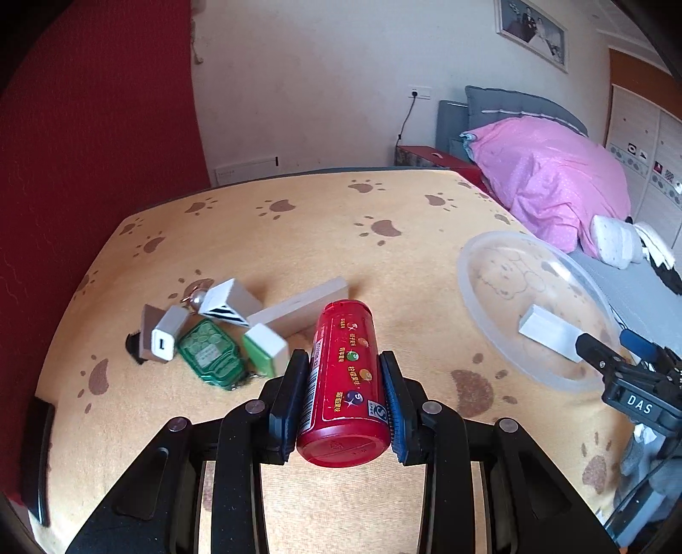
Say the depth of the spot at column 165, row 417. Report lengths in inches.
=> I'd estimate 6.3 inches.
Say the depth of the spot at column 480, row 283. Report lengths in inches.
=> I'd estimate 10.7 inches.
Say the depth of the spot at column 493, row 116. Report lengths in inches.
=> I'd estimate 48.5 inches.
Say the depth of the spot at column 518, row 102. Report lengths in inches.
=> I'd estimate 46.9 inches.
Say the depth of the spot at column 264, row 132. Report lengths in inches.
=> I'd estimate 52.2 inches.
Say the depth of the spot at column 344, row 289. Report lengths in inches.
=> I'd estimate 9.0 inches.
